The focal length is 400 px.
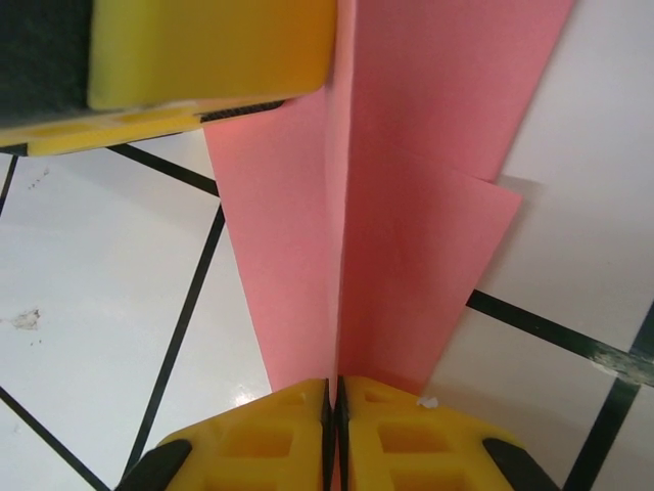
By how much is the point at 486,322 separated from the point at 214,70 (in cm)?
7.0

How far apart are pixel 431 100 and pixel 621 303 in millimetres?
57

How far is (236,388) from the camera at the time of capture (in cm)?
10.8

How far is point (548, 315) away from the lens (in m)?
0.08

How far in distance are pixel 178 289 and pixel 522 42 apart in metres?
0.11

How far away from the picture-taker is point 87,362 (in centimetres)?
13.1

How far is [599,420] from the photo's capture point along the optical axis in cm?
7.6

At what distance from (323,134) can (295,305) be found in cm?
4.4

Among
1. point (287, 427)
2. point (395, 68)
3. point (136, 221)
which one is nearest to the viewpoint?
point (287, 427)

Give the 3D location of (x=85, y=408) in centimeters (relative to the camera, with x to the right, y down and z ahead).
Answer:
(-7.8, 5.2, 13.0)

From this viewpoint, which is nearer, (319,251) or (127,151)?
(319,251)

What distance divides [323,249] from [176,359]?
0.06m

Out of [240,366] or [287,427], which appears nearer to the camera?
[287,427]

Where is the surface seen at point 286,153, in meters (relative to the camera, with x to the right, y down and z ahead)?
(-0.010, -0.025, 0.105)

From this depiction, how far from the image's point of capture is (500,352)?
0.08m

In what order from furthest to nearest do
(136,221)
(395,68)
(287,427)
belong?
(136,221) > (395,68) > (287,427)

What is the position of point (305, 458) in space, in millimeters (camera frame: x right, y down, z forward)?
(-3, 30, 58)

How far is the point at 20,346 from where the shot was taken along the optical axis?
14.4 centimetres

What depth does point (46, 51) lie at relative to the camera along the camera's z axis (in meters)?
0.04

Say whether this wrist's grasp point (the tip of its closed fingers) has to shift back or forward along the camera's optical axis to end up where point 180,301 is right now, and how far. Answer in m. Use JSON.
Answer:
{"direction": "forward", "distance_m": 0.024}

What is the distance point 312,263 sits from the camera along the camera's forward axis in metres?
0.10

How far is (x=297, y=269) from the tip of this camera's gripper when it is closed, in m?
0.03

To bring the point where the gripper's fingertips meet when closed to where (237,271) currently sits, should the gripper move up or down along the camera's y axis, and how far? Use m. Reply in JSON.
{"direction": "up", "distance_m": 0.029}

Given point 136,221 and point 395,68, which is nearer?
point 395,68

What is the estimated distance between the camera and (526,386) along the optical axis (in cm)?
8.1

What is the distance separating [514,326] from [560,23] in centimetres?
6.3

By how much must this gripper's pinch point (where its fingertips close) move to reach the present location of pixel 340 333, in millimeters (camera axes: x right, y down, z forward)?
(1, -14, 3)
